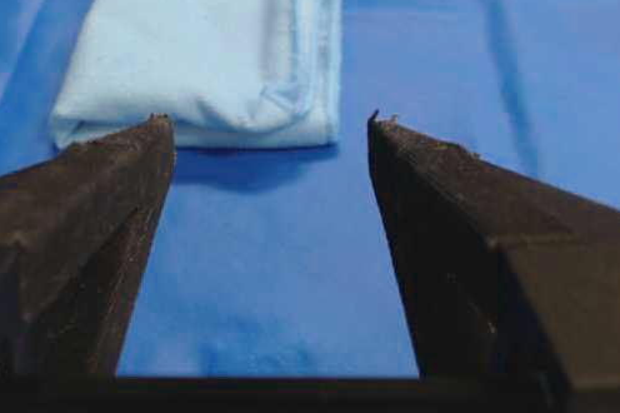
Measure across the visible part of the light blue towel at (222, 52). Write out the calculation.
True size ≈ 14.7 cm
Edge pixels: (74, 50), (340, 55)
Size in the image = sqrt((340 - 74)^2 + (55 - 50)^2) = 266 px
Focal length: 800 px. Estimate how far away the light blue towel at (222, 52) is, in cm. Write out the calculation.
Depth = focal length * true size / size in the image = 800 * 14.7 / 266 = 44.2 cm
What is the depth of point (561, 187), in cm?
37.6
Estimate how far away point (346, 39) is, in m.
0.465
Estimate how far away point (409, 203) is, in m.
0.132
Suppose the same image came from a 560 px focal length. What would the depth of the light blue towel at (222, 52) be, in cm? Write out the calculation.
Depth = focal length * true size / size in the image = 560 * 14.7 / 266 = 30.9 cm
